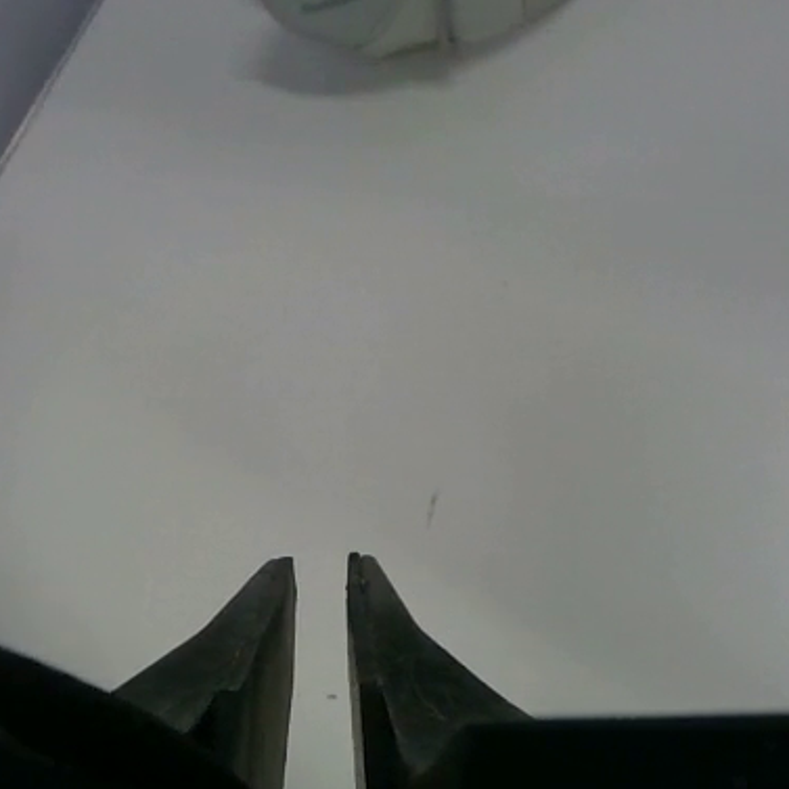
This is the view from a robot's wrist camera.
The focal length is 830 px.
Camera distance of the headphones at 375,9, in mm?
386 mm from the camera.
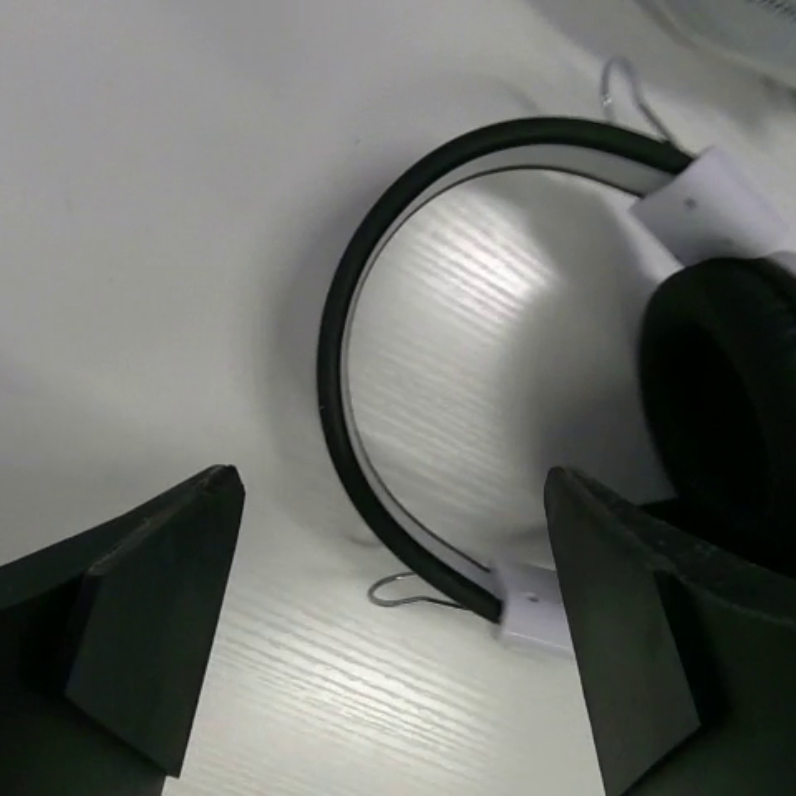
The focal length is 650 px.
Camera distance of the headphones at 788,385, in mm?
163 mm from the camera.
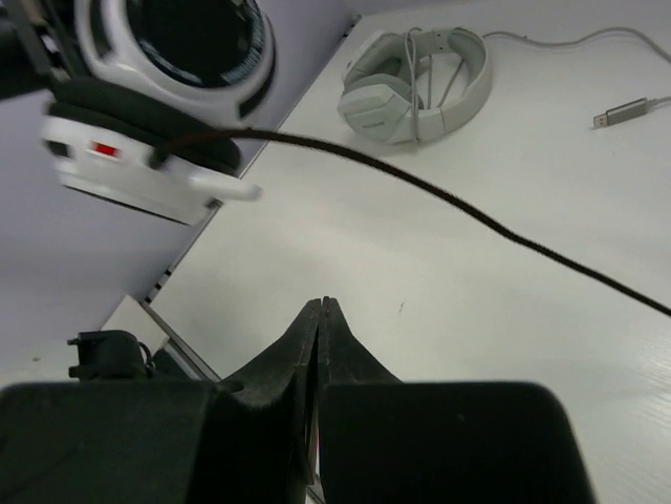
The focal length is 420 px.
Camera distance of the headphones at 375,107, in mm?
522 mm from the camera.
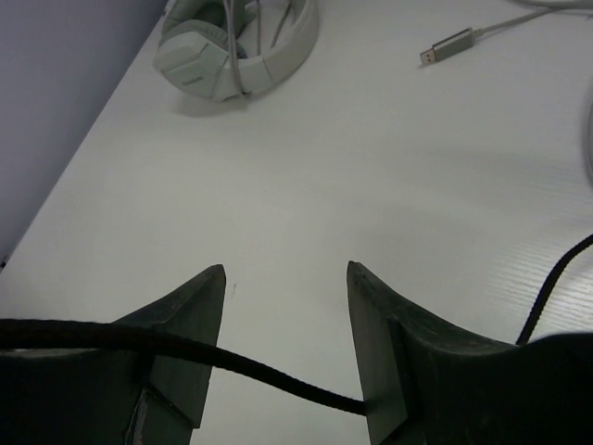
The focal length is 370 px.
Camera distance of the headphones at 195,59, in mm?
398 mm from the camera.
